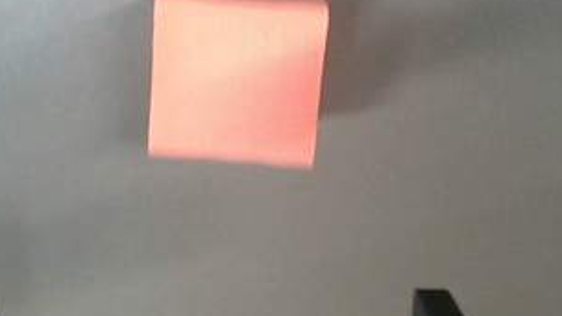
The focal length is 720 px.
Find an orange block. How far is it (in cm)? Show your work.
Pixel: (235, 45)
Opposite edges: (153, 65), (321, 78)
Size in pixels = sqrt((321 - 153)**2 + (78 - 65)**2) = 169 px
True size ~ 6.1 cm
Distance from the camera = focal length * true size / size in pixels = 720 * 6.1 / 169 = 26.0 cm
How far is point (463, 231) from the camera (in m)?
0.33
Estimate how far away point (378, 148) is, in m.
0.32
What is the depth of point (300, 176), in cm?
32.8
